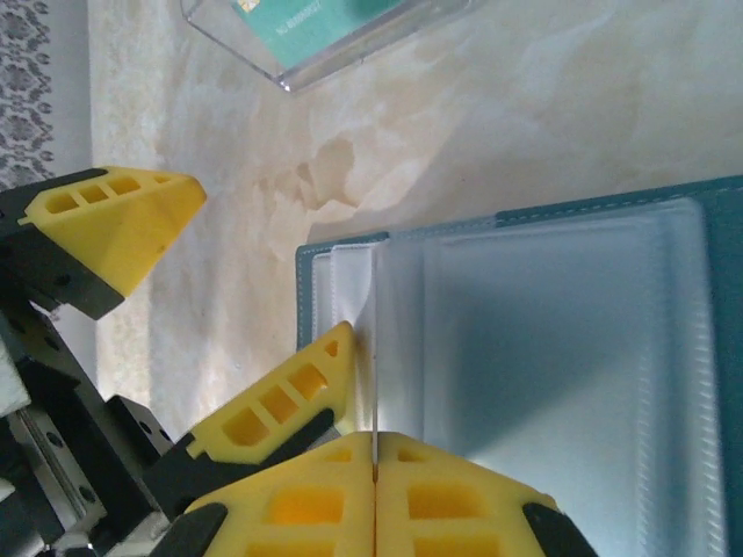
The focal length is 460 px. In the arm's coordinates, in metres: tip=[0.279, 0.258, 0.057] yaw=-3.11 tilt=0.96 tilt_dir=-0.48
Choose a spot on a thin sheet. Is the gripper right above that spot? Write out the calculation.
Thin sheet: at (379, 371)
Where the gripper would land: (492, 415)
Error right in the image ≈ -0.044 m
Error up in the image ≈ 0.004 m
Image right, in the arm's axes = (cos(yaw), sin(yaw)) = (cos(-3.11), sin(-3.11)) = (-1.000, -0.032)
Image up, in the arm's axes = (-sin(yaw), cos(yaw)) = (0.032, -1.000)
Move = error right · image right + error up · image up = -0.044 · (-1.000, -0.032) + 0.004 · (0.032, -1.000) = (0.044, -0.003) m
Goal = tip + move = (0.279, 0.258) + (0.044, -0.003) = (0.323, 0.255) m
Length of the move = √(0.044² + (-0.003)²) = 0.044 m
Lined up (within 0.02 m)? 0.044 ≥ 0.02, so no
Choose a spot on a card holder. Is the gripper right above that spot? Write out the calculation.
Card holder: at (546, 371)
Where the gripper would land: (492, 415)
Error right in the image ≈ 0.015 m
Error up in the image ≈ 0.015 m
Image right, in the arm's axes = (cos(yaw), sin(yaw)) = (cos(-3.11), sin(-3.11)) = (-1.000, -0.032)
Image up, in the arm's axes = (-sin(yaw), cos(yaw)) = (0.032, -1.000)
Move = error right · image right + error up · image up = 0.015 · (-1.000, -0.032) + 0.015 · (0.032, -1.000) = (-0.015, -0.015) m
Goal = tip + move = (0.279, 0.258) + (-0.015, -0.015) = (0.264, 0.243) m
Length of the move = √((-0.015)² + (-0.015)²) = 0.021 m
Lined up (within 0.02 m)? 0.021 ≥ 0.02, so no
